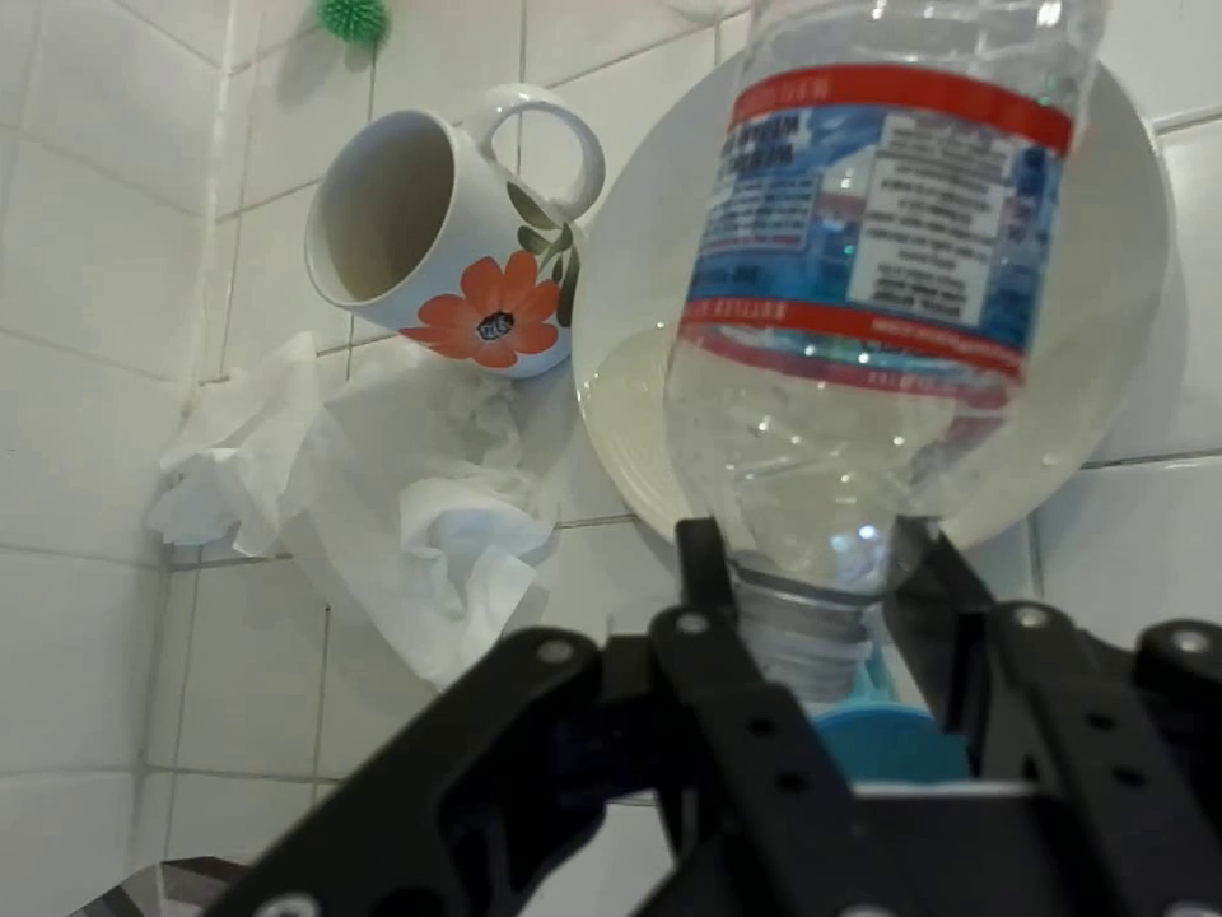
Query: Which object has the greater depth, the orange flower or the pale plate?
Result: Farther: the orange flower
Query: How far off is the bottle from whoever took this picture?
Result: It's roughly 136 mm from the lens.
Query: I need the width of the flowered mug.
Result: Around 107 mm, I'd say.
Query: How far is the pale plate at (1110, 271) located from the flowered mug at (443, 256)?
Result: I get 222 mm.
